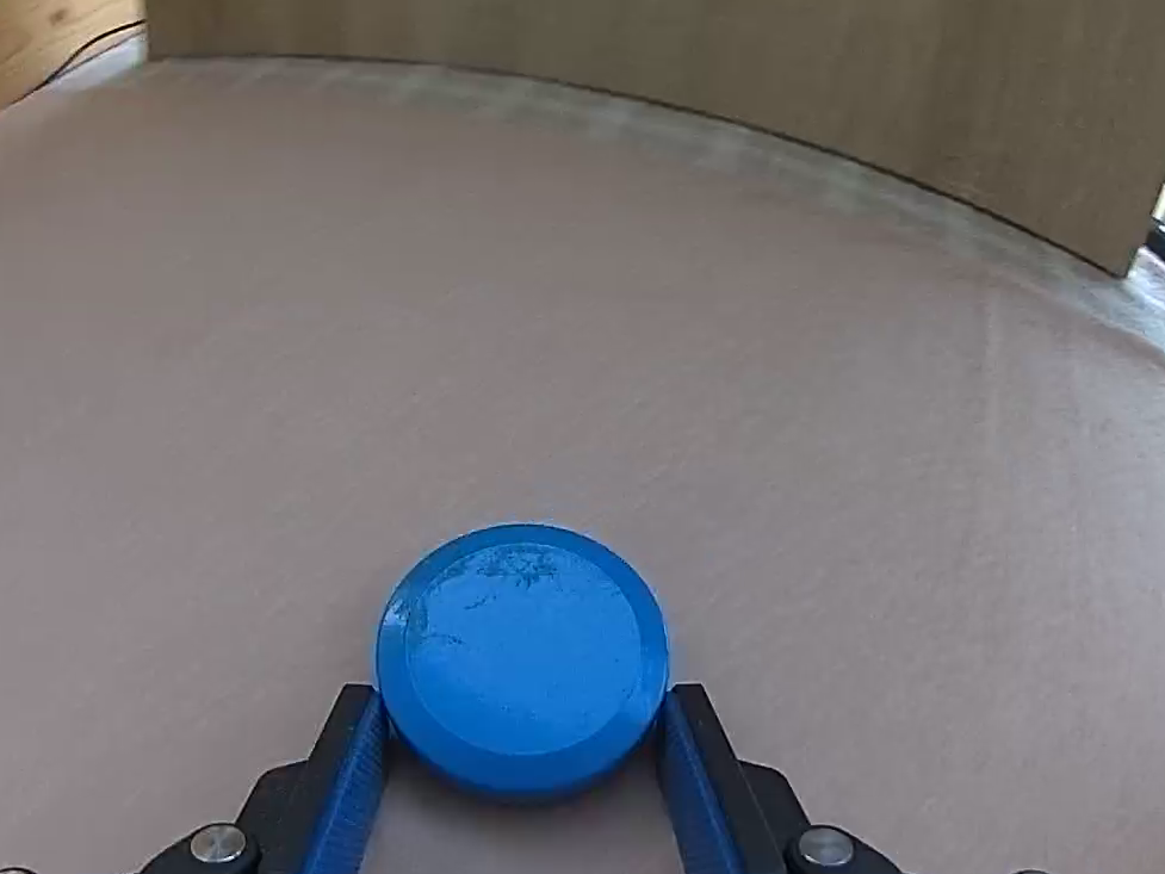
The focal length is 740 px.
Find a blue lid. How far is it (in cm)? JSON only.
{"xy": [518, 645], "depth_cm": 11.5}
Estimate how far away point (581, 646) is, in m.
0.115
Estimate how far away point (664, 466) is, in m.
0.159
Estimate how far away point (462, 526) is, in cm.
15.0
